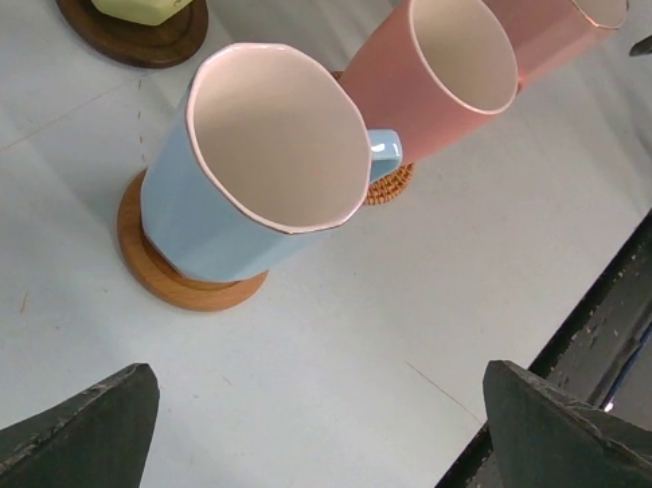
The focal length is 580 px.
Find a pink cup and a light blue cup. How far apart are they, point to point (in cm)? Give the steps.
Pink cup: at (428, 79), depth ≈ 29.5 cm
Light blue cup: at (262, 171), depth ≈ 27.3 cm
Difference in the image plane ≈ 9.7 cm
Depth difference = 29.5 − 27.3 = 2.2 cm
Straight-line distance = √(difference in the image plane² + depth difference²) = √(9.7² + 2.2²) = 9.9 cm
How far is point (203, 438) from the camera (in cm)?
30.4
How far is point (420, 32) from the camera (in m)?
0.335
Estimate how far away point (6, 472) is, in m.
0.080
